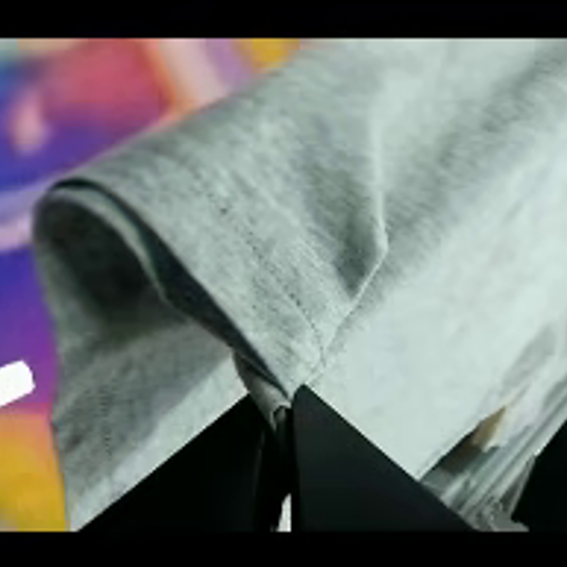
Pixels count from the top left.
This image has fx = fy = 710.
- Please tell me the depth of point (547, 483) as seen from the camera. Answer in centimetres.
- 79.3 cm.
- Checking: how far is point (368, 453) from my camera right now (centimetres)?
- 12.3 cm.
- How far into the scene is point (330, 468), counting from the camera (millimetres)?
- 118 mm.
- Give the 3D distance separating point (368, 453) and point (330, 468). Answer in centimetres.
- 0.9 cm.
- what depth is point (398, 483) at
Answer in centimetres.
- 11.2 cm.
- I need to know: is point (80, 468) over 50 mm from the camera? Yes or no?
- Yes.
